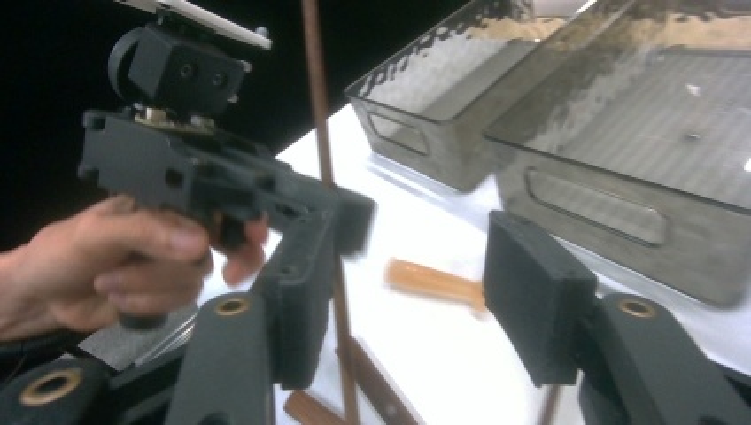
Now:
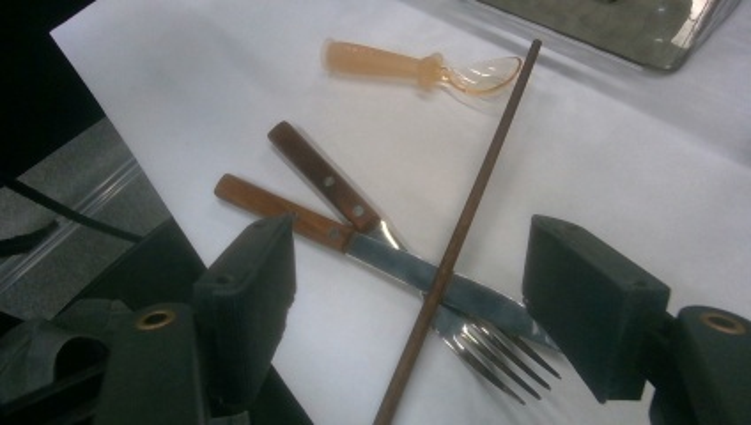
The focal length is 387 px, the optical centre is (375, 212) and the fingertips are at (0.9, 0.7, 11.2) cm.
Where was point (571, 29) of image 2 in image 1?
[617, 256]
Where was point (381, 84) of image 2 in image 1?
[439, 300]
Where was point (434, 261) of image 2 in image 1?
out of view
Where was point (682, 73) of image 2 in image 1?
[744, 307]
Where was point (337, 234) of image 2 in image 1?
out of view
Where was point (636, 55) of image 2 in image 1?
[690, 287]
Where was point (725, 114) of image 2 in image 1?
out of view
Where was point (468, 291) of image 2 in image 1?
out of view
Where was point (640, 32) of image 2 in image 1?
[686, 270]
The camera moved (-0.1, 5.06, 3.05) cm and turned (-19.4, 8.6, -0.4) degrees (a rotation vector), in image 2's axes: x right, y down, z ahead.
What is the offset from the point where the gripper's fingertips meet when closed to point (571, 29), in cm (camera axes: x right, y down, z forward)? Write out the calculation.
Same point in image 1: (617, 256)
Lens distortion: small
Corrected for the turn = (617, 256) rotated by (19.4, -8.6, 0.4) degrees = (546, 126)
Parallax in y = 126 - 29 = 97 px
Pixels from centre = 126 - 212 = -86 px
Depth = (focal length * move down - pixels from centre * move ahead) / parallax = (387 * 5.06 - (-86) * 3.05) / 97 = (1958.22 - (-262.3)) / 97 = 2220.52 / 97 = 22.9 cm
Right of the camera ≈ 11.7 cm
Down from the camera ≈ -11.0 cm
From the fingertips = (right, down, depth) - fingertips = (11.7, -11.0, 22.9) - (0.9, 0.7, 11.2) = (10.8, -11.7, 11.7) cm
Between the fingers? no
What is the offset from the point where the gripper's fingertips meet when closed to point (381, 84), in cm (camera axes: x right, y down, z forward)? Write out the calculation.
Same point in image 1: (439, 300)
Lens distortion: small
Corrected for the turn = (439, 300) rotated by (19.4, -8.6, 0.4) degrees = (379, 167)
Parallax in y = 167 - 84 = 83 px
Pixels from centre = 167 - 212 = -45 px
Depth = (focal length * move down - pixels from centre * move ahead) / parallax = (387 * 5.06 - (-45) * 3.05) / 83 = (1958.22 - (-137.25)) / 83 = 2095.47 / 83 = 25.2 cm
Right of the camera = (x - centre x) * depth / focal length = (381 - 375) * 25.2 / 387 = 0.4 cm
Down from the camera = (y - centre y) * depth / focal length = (84 - 212) * 25.2 / 387 = -8.3 cm
From the fingertips = (right, down, depth) - fingertips = (0.4, -8.3, 25.2) - (0.9, 0.7, 11.2) = (-0.5, -9.0, 14.0) cm
Between the fingers? no
